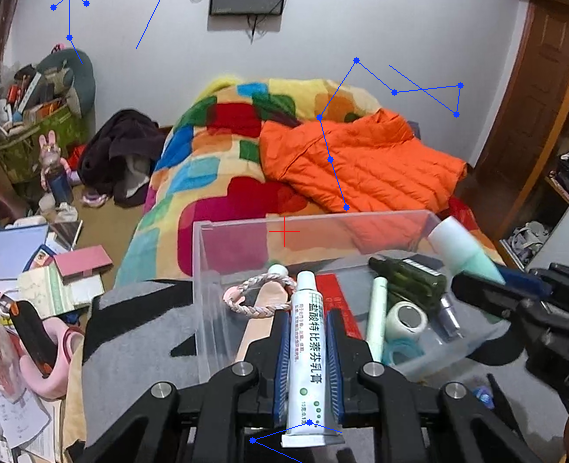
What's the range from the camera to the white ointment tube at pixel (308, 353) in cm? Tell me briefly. The white ointment tube at pixel (308, 353) sits about 9.1 centimeters away.
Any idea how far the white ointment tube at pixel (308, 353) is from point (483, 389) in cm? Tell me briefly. 21.9 centimeters
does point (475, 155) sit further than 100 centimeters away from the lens yes
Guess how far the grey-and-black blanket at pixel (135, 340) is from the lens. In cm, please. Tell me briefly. About 20.3 centimeters from the camera.
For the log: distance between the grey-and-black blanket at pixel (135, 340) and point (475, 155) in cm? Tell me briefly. I get 275.0 centimeters.
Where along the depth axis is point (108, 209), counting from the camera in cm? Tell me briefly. 74.7 centimeters from the camera.
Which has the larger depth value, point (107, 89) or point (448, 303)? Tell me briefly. Point (107, 89), it's more distant.
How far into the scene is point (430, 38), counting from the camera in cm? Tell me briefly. About 128.3 centimeters from the camera.
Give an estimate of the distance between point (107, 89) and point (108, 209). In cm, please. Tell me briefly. roughly 109.5 centimeters
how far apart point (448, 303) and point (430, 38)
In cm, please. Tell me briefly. ~193.8 centimeters
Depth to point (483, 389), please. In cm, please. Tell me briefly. 16.7 centimeters from the camera.
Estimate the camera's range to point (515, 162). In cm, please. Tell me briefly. The camera is 150.7 centimeters from point (515, 162).
